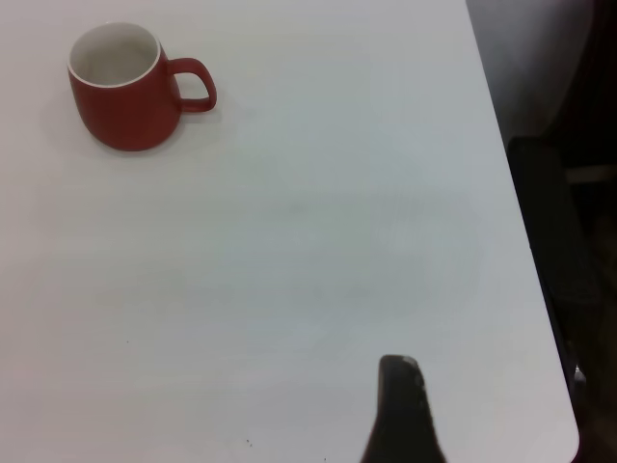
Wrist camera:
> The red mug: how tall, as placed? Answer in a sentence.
I'd say 8.2 centimetres.
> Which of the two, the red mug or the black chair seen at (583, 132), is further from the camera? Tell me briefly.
Probably the black chair.
